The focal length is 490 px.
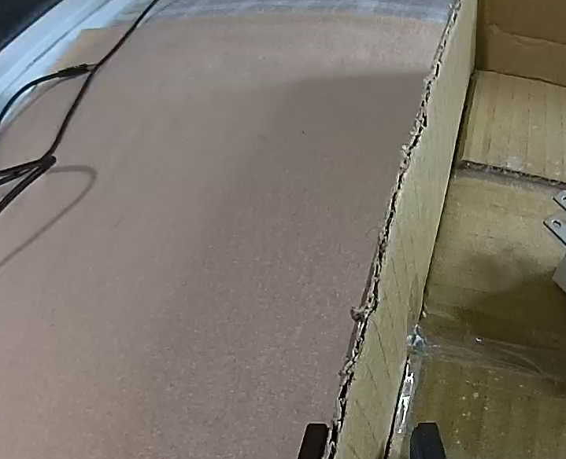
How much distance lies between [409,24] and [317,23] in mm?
59

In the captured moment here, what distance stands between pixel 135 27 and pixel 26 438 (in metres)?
0.318

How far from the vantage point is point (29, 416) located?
15.9 centimetres

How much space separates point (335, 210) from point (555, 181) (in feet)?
0.292

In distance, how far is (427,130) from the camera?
0.125 metres

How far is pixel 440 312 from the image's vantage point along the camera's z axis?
0.478ft

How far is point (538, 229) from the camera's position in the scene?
6.24 inches

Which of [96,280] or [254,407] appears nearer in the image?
[254,407]

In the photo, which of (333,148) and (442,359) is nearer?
(442,359)

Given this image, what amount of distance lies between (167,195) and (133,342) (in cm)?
7.2

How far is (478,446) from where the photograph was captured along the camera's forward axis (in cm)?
11.5

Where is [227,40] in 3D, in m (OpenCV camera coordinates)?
(-0.041, -0.126, 0.305)

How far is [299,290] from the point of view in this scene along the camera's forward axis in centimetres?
16.8

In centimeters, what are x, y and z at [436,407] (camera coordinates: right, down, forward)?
(4.3, 5.0, 12.5)

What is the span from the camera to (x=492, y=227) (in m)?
0.163

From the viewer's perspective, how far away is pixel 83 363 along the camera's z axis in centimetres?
16.9
